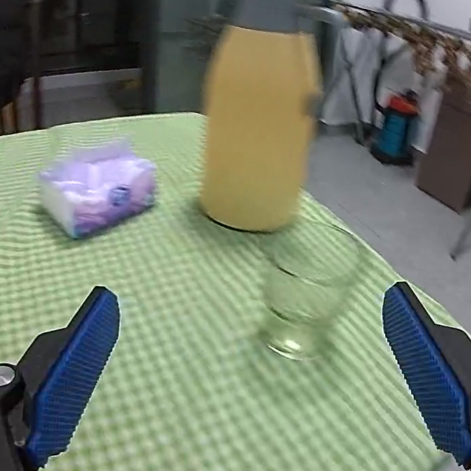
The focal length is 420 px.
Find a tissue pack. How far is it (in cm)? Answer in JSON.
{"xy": [94, 189], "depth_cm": 46.5}
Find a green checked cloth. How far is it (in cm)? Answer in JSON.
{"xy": [219, 469], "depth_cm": 24.8}
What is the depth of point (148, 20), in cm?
206.6
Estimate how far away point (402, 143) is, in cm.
253.7
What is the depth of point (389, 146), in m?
2.567
